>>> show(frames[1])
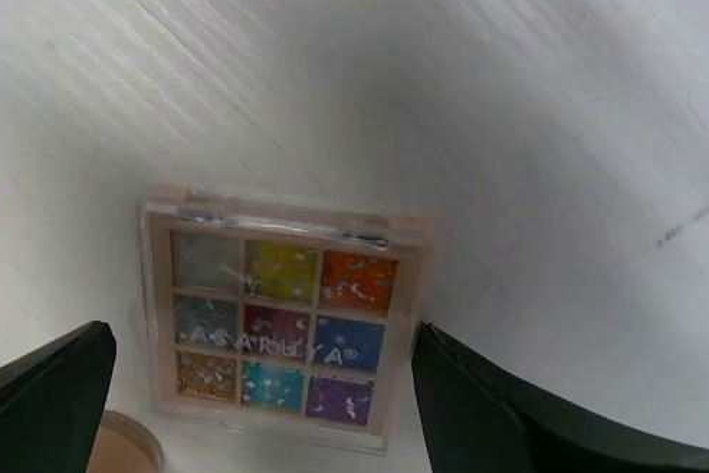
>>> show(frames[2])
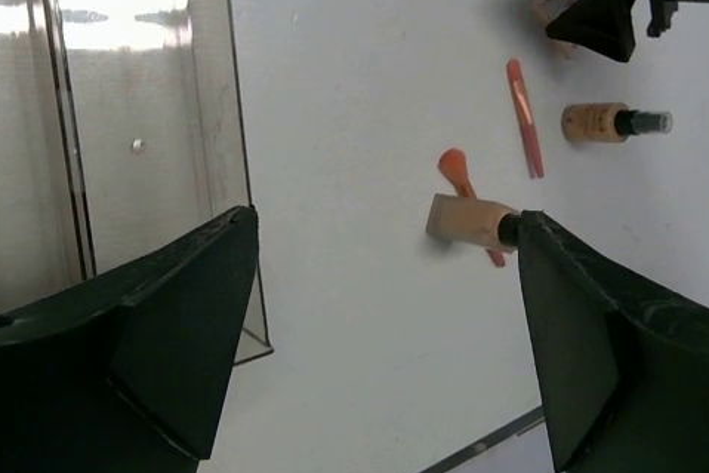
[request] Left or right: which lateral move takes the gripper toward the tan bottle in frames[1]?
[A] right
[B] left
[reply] B
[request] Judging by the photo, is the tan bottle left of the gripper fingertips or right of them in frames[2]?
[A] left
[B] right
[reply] B
